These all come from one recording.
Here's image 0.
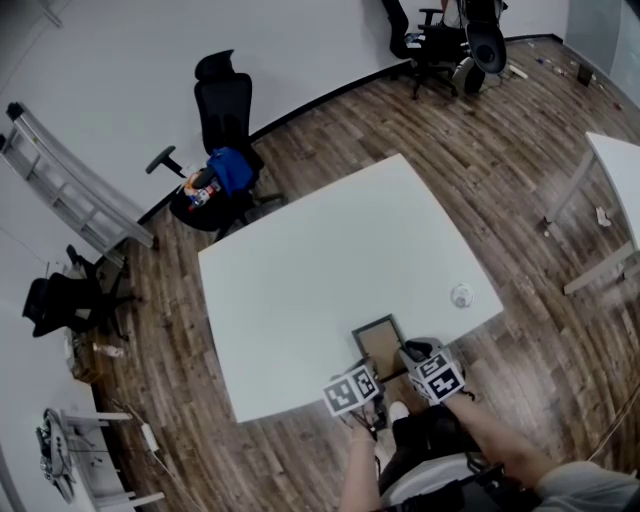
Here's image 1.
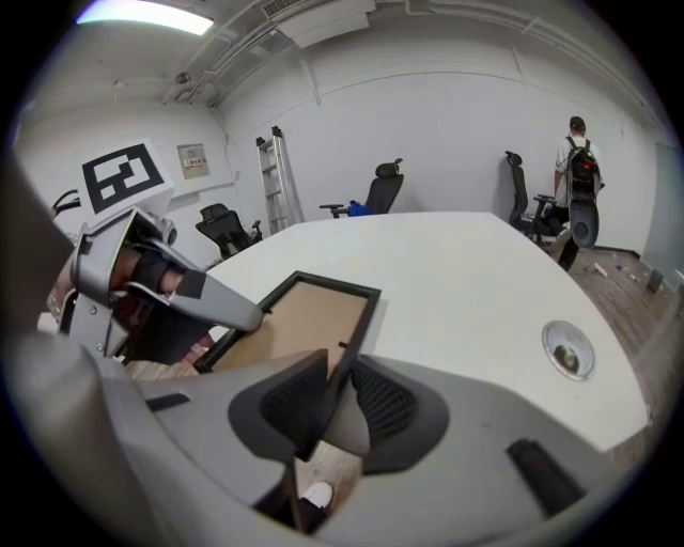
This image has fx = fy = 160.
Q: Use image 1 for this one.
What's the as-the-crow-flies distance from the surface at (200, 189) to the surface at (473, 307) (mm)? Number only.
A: 3065
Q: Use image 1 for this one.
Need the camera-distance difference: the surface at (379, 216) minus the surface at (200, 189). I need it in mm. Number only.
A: -1247
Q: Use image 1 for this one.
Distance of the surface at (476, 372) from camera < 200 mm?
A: Yes.
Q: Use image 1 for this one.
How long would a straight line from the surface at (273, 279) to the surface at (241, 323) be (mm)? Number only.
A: 188
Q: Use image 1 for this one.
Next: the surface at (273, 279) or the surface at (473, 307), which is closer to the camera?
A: surface at (473, 307)
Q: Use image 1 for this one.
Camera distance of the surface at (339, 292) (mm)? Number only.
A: 166
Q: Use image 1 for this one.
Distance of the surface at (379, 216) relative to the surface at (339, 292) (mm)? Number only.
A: 472
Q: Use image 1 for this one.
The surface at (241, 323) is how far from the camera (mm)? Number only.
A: 109
